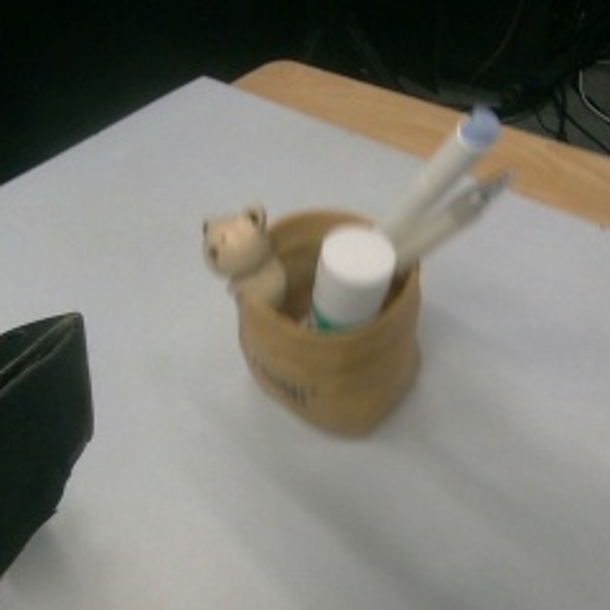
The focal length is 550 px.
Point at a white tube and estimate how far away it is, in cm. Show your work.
Position in the image: (346, 278)
Edges: (345, 329), (362, 226)
Span in the image = √((362 - 345)² + (329 - 226)²) = 104 px
True span ≈ 3.7 cm
Distance = focal length · true span / span in the image = 550 · 3.7 / 104 = 19.6 cm
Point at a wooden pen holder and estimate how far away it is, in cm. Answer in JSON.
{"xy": [329, 359], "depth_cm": 20.9}
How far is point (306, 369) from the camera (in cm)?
21.9
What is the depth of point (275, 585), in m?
0.216
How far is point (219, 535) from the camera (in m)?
0.234
